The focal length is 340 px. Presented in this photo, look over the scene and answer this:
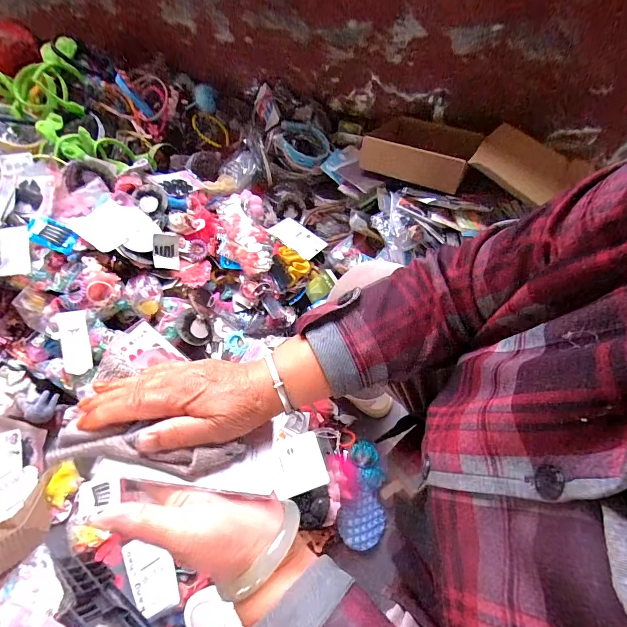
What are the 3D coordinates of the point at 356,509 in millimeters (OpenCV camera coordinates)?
(85, 389, 687)

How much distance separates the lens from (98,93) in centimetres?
99.4

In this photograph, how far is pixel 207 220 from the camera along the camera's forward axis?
935mm

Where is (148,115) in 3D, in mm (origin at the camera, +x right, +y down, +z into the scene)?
(-512, -617, 1072)

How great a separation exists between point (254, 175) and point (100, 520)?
1.031 metres

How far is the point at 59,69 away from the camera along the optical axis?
924 mm

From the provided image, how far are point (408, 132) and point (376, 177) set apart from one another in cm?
34.1

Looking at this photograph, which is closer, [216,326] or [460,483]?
[460,483]

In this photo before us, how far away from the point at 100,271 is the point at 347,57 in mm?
999

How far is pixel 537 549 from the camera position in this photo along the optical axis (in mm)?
181

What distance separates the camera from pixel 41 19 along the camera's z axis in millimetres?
1192

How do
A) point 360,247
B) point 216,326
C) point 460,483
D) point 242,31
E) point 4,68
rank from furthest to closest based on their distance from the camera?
point 4,68
point 242,31
point 360,247
point 216,326
point 460,483

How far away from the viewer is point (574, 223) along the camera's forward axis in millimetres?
219

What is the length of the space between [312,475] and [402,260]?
61.2 cm

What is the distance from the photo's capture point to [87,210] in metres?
0.827

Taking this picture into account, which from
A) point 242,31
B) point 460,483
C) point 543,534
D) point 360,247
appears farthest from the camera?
point 242,31

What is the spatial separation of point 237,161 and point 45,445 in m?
0.936

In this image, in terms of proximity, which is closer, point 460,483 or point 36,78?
point 460,483

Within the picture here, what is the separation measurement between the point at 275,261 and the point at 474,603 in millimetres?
772

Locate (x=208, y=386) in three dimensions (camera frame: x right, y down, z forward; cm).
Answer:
(-8.5, 5.8, 27.7)

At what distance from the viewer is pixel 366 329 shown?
1.026 ft

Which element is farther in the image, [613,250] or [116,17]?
[116,17]

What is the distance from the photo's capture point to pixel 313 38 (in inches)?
42.65
